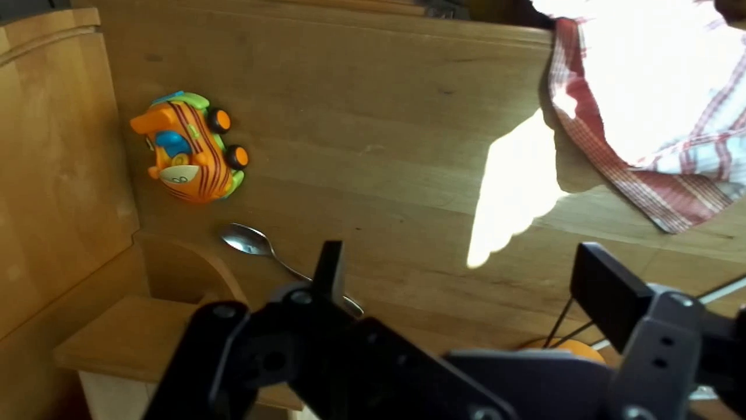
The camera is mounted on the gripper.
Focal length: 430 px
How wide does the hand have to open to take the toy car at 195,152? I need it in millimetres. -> 96 mm
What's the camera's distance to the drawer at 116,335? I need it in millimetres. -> 360 mm
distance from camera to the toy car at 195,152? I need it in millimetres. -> 445 mm
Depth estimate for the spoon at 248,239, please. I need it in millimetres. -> 531 mm
